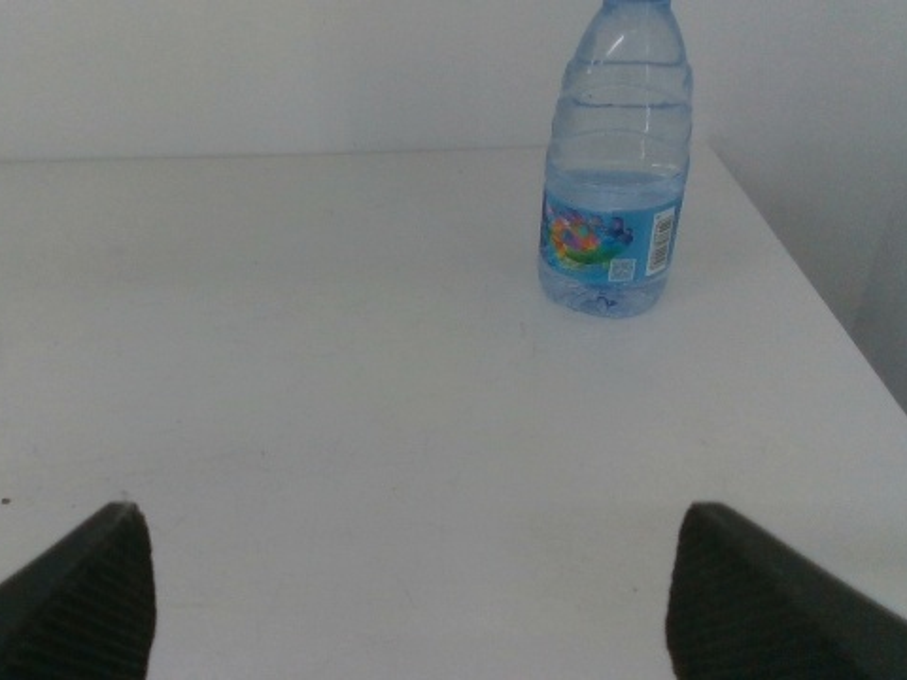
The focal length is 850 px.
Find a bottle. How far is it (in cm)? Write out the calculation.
Pixel: (620, 125)
Opposite edges: (547, 151), (688, 162)
Size in pixels = √((688 - 547)² + (162 - 151)²) = 141 px
Actual size ≈ 6.4 cm
Distance from the camera = focal length · actual size / size in pixels = 850 · 6.4 / 141 = 38.6 cm
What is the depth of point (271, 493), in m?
0.344
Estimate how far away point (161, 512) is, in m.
0.338
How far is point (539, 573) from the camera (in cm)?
30.9
